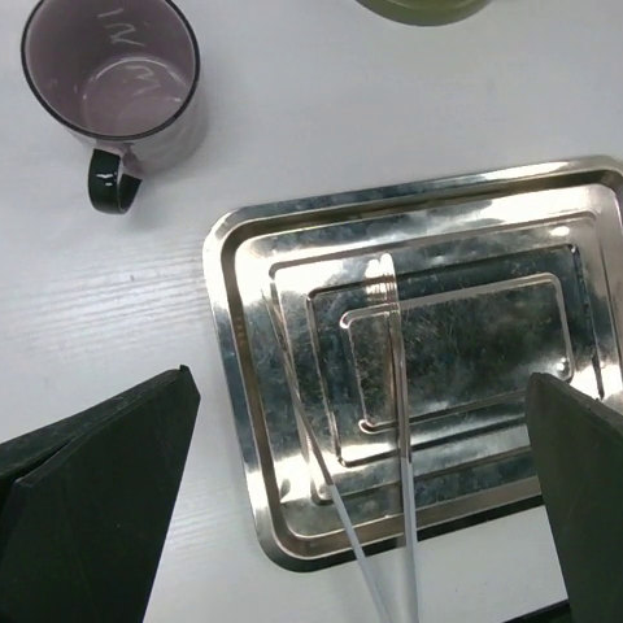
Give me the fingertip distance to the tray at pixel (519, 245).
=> approx. 0.318 meters
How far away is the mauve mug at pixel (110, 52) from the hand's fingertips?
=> approx. 0.320 meters
